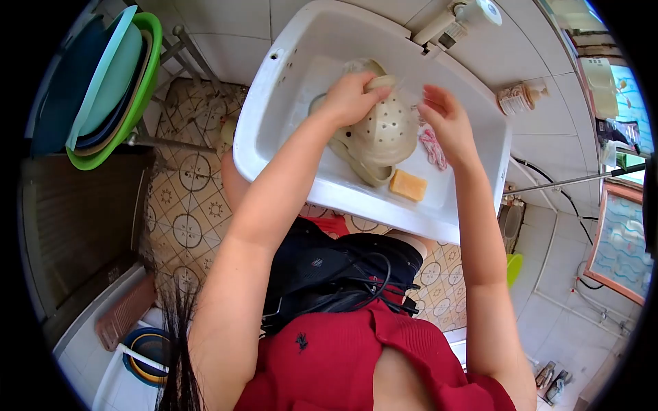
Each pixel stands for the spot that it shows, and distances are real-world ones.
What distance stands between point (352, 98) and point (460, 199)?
0.22 m

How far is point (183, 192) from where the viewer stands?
0.82m

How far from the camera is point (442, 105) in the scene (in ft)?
0.94

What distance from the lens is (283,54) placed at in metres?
0.27

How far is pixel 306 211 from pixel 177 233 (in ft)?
2.32

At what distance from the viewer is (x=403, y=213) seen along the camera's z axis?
36.3cm

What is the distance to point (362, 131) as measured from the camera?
13.43 inches

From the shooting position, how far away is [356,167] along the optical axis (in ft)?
1.51

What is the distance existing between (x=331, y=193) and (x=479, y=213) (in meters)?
0.22

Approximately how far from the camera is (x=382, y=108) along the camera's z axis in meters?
0.31

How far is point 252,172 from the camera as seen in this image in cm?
28.2

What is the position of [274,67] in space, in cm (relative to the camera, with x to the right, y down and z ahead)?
(-10.1, -21.7, 26.8)

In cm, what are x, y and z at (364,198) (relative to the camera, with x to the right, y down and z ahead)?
(4.1, -1.1, 33.7)

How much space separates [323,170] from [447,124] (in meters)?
0.33

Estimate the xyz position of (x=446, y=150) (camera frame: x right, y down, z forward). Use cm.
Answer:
(14.9, -7.6, 25.6)

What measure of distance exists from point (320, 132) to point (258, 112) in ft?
0.35

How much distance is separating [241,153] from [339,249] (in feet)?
1.00

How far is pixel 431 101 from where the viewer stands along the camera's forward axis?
11.81 inches
